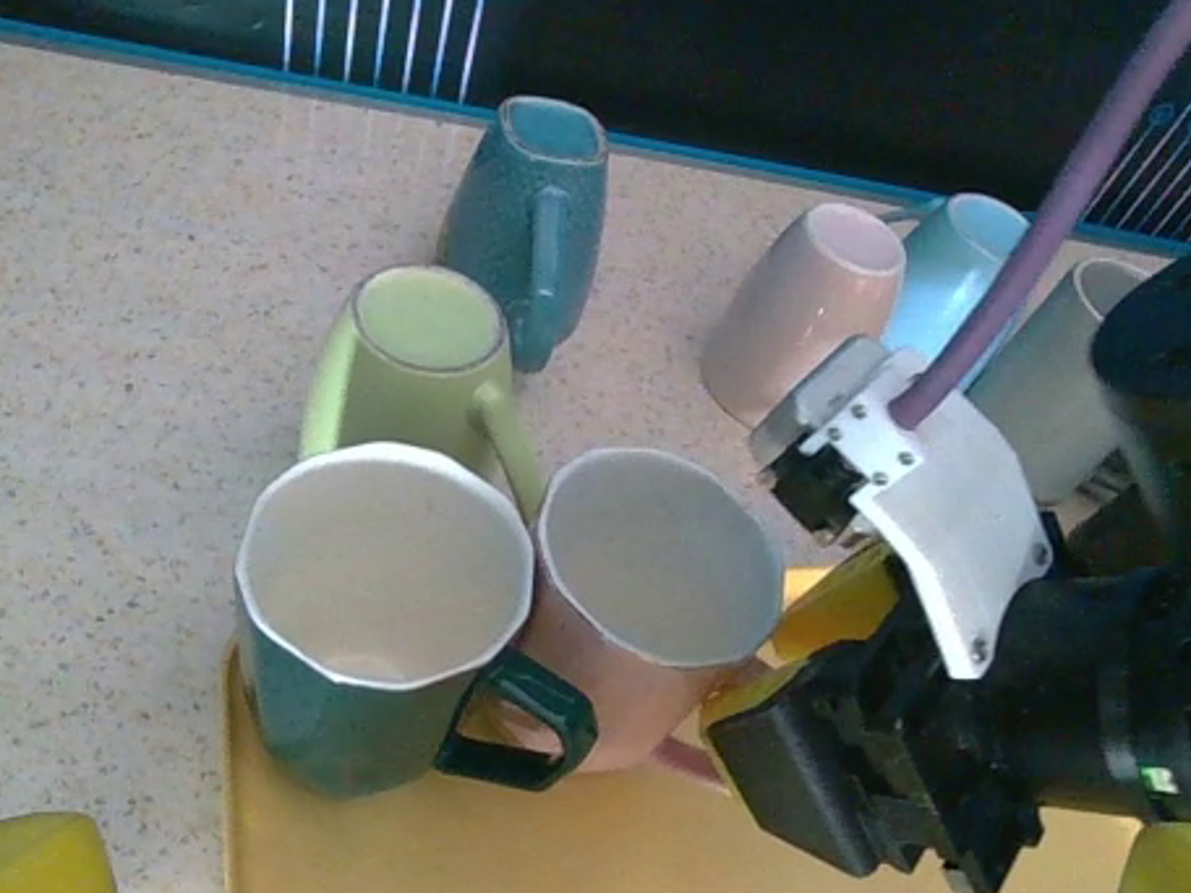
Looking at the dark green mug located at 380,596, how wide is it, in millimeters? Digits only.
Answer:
77
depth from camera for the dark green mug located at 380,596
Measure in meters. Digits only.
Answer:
0.330
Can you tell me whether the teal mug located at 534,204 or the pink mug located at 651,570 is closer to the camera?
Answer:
pink mug
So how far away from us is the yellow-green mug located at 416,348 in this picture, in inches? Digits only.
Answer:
14.2
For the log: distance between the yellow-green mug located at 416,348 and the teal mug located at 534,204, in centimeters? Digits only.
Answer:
13.3
